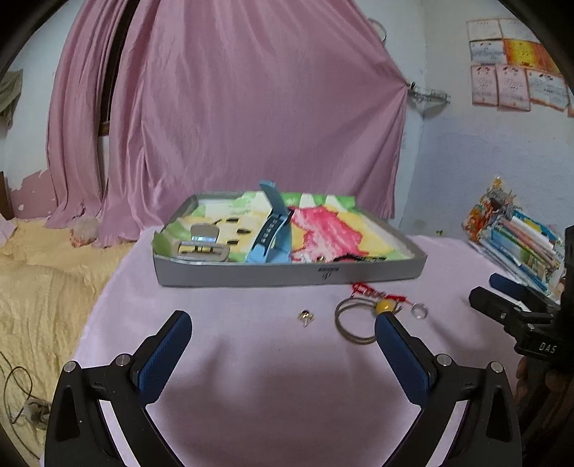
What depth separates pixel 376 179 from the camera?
3.710ft

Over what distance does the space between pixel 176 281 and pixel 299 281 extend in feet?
0.422

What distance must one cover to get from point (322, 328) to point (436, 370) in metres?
0.137

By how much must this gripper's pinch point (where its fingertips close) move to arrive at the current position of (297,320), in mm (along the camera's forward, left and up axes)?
(65, -13, -29)

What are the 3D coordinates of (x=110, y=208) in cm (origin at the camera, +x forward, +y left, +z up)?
(79.2, 81.8, 19.6)

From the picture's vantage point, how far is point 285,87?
83.8cm

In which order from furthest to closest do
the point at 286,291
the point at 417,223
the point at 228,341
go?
the point at 417,223, the point at 286,291, the point at 228,341

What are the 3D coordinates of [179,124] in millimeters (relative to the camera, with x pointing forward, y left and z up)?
(777, 461, 552)

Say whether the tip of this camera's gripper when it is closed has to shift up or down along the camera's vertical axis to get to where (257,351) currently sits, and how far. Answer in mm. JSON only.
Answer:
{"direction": "down", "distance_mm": 44}

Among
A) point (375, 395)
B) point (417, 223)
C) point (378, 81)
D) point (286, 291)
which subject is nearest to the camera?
point (375, 395)

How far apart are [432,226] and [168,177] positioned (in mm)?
1468

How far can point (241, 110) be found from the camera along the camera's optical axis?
2.774 ft

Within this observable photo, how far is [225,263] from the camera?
204mm

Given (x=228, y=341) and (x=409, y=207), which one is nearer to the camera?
(x=228, y=341)

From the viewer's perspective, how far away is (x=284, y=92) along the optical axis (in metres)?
0.850

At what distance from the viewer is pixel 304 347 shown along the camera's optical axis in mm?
169

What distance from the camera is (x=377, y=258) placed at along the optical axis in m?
0.312

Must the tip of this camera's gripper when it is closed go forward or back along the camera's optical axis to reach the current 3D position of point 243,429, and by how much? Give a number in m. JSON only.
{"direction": "back", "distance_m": 0.029}

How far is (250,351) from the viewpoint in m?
0.159

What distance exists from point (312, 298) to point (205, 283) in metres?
0.111

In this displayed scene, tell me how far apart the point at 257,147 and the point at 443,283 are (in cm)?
92.2

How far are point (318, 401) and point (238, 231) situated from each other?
26.7cm

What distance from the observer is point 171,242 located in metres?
0.253

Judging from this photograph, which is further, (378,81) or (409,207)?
(409,207)

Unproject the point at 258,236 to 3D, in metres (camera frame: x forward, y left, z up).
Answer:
(0.227, 0.026, 0.014)

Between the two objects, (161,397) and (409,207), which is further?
(409,207)

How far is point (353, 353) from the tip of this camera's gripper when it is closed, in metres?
0.087
